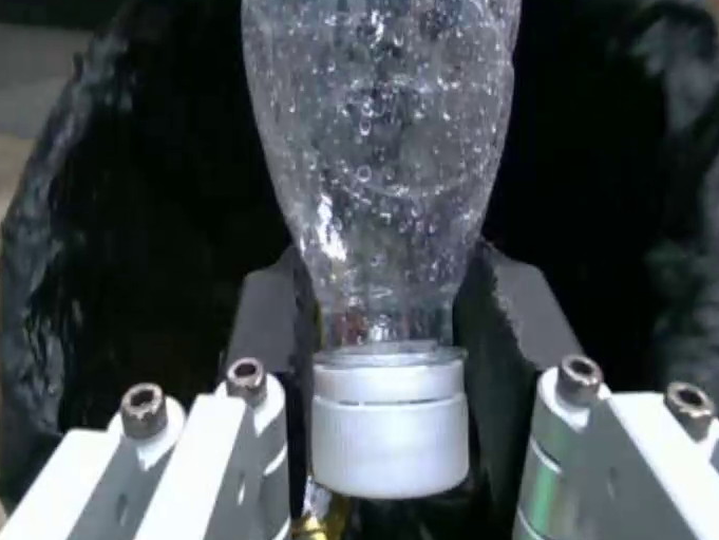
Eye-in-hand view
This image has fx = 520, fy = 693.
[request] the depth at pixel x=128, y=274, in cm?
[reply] Depth: 23.9cm.
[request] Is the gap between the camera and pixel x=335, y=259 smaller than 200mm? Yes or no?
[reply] yes
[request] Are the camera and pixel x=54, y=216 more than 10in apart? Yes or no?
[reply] no
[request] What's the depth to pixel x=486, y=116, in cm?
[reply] Estimated at 10.7cm.
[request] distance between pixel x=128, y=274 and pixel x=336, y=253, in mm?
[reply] It comes to 170mm.
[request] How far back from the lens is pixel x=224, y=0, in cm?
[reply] Roughly 24.4cm from the viewpoint.
